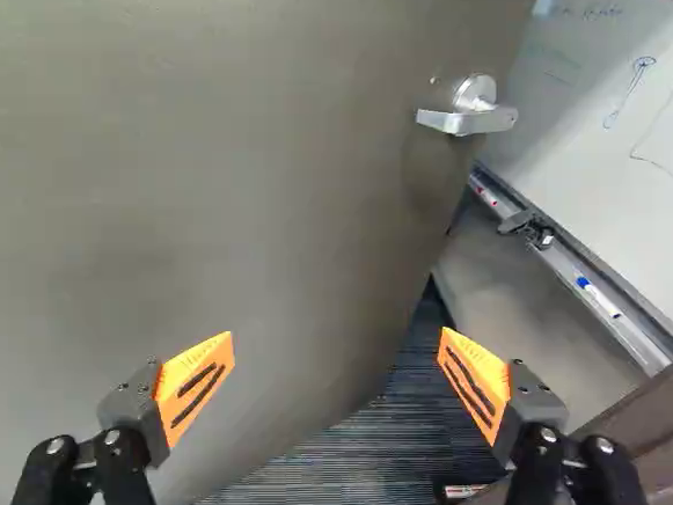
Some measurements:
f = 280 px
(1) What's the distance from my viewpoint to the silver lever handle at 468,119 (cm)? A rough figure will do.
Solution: I'd estimate 36 cm.
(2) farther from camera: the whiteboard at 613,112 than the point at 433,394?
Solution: No.
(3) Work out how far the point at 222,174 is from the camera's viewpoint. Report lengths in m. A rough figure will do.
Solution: It's 0.32 m away.
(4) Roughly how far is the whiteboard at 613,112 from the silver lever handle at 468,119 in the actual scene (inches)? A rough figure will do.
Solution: Best guess: 22 in.
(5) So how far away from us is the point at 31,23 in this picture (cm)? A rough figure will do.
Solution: Around 19 cm.
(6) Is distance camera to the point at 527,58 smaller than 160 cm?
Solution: Yes.
